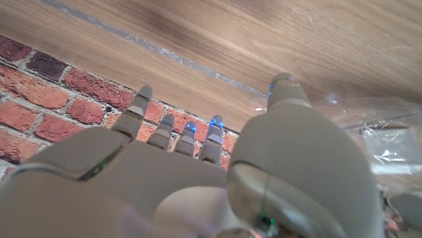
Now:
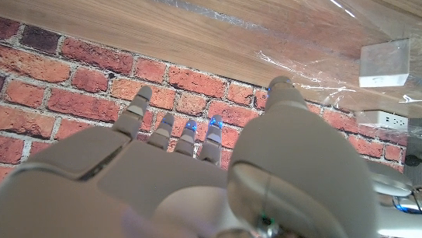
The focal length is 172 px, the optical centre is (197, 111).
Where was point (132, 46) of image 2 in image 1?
[134, 85]
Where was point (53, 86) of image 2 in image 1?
[47, 112]
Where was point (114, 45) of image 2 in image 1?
[117, 81]
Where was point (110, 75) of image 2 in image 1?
[107, 109]
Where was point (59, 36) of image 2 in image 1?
[66, 65]
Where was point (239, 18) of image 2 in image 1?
[239, 81]
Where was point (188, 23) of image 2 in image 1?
[190, 77]
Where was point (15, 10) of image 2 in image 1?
[30, 38]
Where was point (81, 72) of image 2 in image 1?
[78, 102]
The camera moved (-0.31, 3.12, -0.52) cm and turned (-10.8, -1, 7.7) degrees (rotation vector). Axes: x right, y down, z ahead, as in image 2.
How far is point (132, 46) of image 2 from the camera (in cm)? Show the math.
In image 1: (134, 85)
Lens distortion: small, but non-square pixels can throw off triangulation
Depth by eye ≈ 46.6 cm
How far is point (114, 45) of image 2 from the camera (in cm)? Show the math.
In image 1: (117, 81)
Lens distortion: small, but non-square pixels can throw off triangulation
Depth by eye ≈ 48.1 cm
